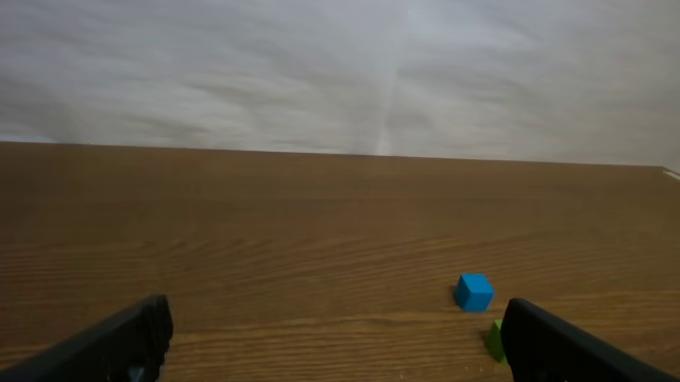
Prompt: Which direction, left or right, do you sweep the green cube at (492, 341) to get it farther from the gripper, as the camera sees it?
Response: right

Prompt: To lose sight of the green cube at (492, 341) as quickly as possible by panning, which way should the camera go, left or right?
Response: left

